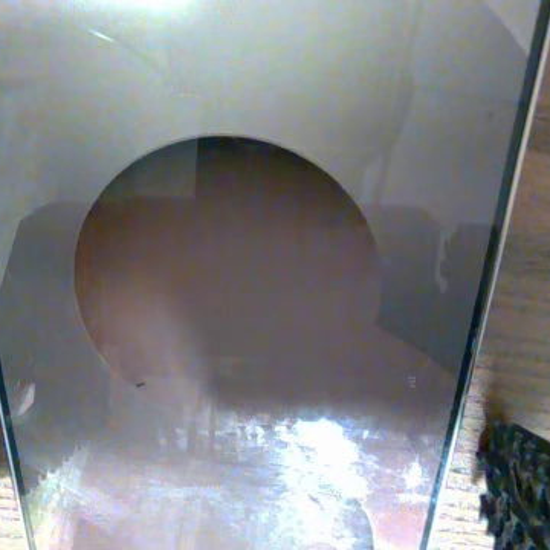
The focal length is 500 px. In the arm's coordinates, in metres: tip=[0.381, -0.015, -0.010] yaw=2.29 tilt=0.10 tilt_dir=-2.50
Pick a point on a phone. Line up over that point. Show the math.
Phone: at (229, 306)
Going straight down, the gripper lands at: (243, 450)
Offset right in the image ≈ -0.001 m
Offset up in the image ≈ 0.033 m
Image right, in the arm's axes = (cos(yaw), sin(yaw)) = (cos(2.29), sin(2.29)) = (-0.659, 0.752)
Image up, in the arm's axes = (-sin(yaw), cos(yaw)) = (-0.752, -0.659)
Move = offset right × image right + offset up × image up = -0.001 × (-0.659, 0.752) + 0.033 × (-0.752, -0.659) = (-0.024, -0.022) m
Goal = tip + move = (0.381, -0.015) + (-0.024, -0.022) = (0.357, -0.037) m
Distance to move = √((-0.024)² + (-0.022)²) = 0.033 m
Lined up to begin with (within 0.02 m)? 0.033 ≥ 0.02, so no
